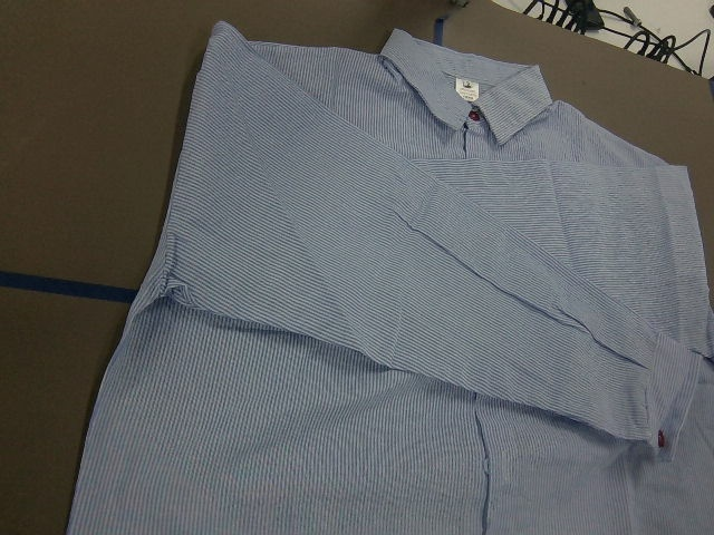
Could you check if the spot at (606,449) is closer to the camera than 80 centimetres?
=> yes
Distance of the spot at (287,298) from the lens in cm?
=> 37.4 centimetres
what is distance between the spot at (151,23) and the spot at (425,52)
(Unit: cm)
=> 25.2 centimetres
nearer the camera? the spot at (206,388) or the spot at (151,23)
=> the spot at (206,388)
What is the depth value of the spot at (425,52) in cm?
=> 51.1 centimetres
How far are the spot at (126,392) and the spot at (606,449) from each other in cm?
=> 36.3 centimetres
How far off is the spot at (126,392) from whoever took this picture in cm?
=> 32.3 centimetres
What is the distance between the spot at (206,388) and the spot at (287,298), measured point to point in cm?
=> 8.2 centimetres
